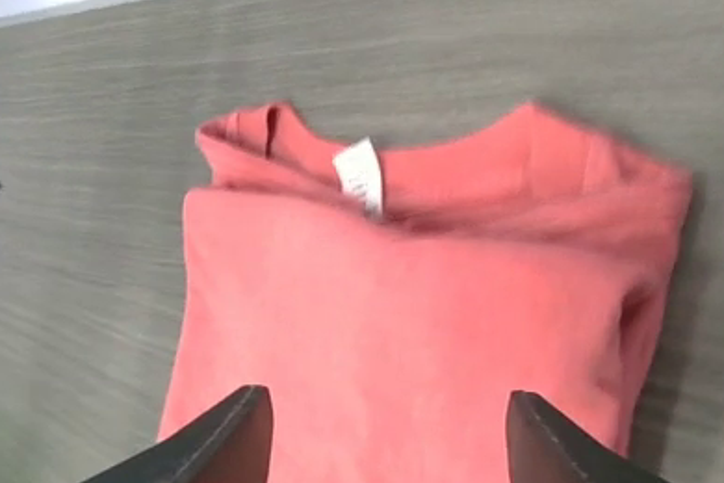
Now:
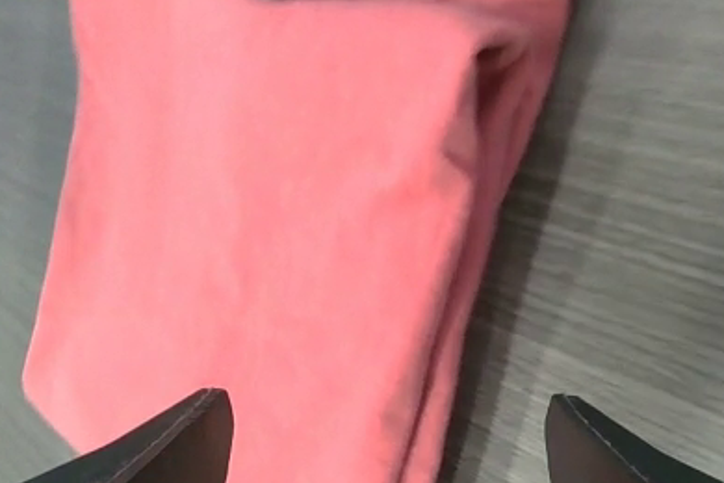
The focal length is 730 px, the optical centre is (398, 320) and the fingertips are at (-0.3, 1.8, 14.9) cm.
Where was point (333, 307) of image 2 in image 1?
out of view
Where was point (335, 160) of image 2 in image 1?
[471, 378]
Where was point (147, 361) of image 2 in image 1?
out of view
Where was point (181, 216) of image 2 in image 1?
[300, 421]
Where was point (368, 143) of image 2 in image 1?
[505, 365]
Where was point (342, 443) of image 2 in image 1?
out of view
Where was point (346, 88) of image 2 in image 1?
[481, 315]
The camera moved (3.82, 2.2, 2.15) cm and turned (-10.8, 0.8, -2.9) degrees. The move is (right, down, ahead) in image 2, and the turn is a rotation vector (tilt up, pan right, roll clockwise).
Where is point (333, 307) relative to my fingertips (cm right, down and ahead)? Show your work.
Match in image 1: out of view, so can't triangulate
Depth ~ 21.7 cm
Right of the camera = (x - centre x) * depth / focal length = (333 - 398) * 21.7 / 730 = -1.9 cm
Down from the camera = (y - centre y) * depth / focal length = (307 - 320) * 21.7 / 730 = -0.4 cm
From the fingertips = (right, down, depth) - fingertips = (-1.9, -0.4, 21.7) - (-0.3, 1.8, 14.9) = (-1.6, -2.2, 6.8) cm
Would the fingertips close on that exact spot? no
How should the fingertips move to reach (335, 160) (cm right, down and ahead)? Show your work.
Match in image 1: (471, 378)
Lens distortion: small
Corrected for the turn = (471, 378) rotated by (10.8, -0.8, 2.9) degrees = (461, 243)
Shift in x = 461 - 335 = 126 px
Pixels from centre = 461 - 398 = 63 px
Depth = (focal length * move right - pixels from centre * move ahead) / shift = (730 * 3.82 - 63 * 2.15) / 126 = (2788.6 - 135.45) / 126 = 2653.15 / 126 = 21.1 cm
Right of the camera = (x - centre x) * depth / focal length = (335 - 398) * 21.1 / 730 = -1.8 cm
Down from the camera = (y - centre y) * depth / focal length = (160 - 320) * 21.1 / 730 = -4.6 cm
From the fingertips = (right, down, depth) - fingertips = (-1.8, -4.6, 21.1) - (-0.3, 1.8, 14.9) = (-1.5, -6.4, 6.2) cm
Would the fingertips close on that exact spot? no
